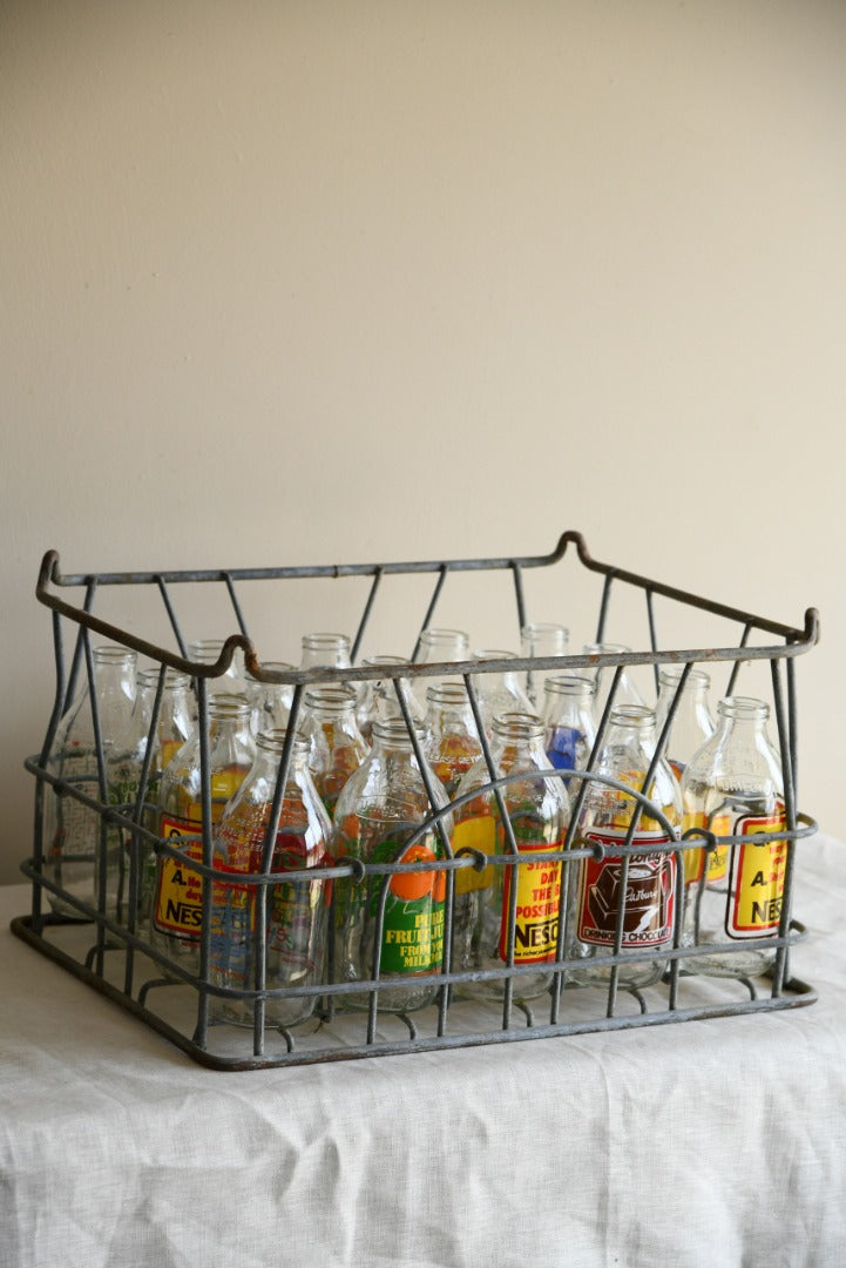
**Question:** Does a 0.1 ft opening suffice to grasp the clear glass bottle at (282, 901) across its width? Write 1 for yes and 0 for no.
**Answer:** 0

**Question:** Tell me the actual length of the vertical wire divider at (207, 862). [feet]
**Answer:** ~0.7 ft

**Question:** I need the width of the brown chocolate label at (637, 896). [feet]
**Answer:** ~0.2 ft

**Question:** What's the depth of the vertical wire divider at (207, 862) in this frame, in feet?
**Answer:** ~4.4 ft

